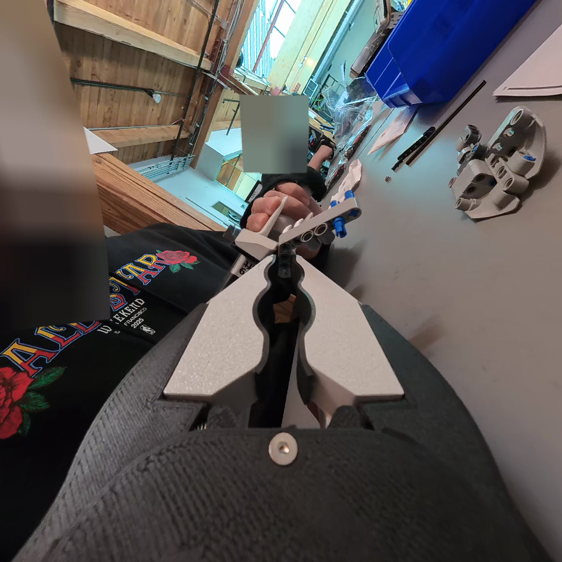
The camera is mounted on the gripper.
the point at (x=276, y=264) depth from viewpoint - 126 mm.
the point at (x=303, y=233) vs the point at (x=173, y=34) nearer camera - The point at (x=303, y=233).
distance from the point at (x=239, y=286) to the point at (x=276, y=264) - 29 mm.
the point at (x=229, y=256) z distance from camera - 457 mm.
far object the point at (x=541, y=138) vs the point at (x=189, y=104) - The point at (x=189, y=104).
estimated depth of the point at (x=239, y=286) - 105 mm.
